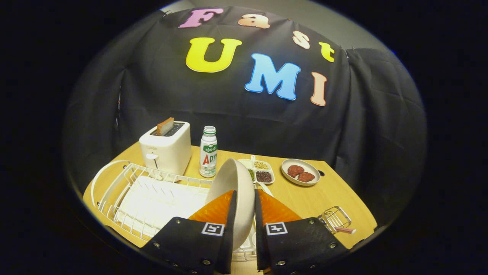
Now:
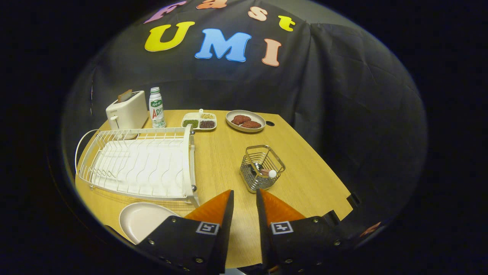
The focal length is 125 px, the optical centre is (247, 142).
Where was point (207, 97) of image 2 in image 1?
[254, 137]
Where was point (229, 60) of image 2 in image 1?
[280, 97]
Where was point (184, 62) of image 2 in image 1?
[233, 92]
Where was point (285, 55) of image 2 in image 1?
[330, 92]
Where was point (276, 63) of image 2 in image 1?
[323, 102]
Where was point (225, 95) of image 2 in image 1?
[273, 137]
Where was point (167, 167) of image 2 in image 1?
hidden
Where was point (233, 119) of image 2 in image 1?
[289, 171]
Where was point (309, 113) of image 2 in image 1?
[350, 157]
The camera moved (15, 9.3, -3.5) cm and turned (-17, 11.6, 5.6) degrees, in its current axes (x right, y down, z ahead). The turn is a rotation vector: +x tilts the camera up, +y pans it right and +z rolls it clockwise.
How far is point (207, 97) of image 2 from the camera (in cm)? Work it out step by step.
Same point in image 1: (254, 137)
Lens distortion: too large to triangulate
Estimated depth ≈ 78.7 cm
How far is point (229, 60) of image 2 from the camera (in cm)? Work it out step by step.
Same point in image 1: (280, 97)
Lens distortion: too large to triangulate
Estimated depth ≈ 67.2 cm
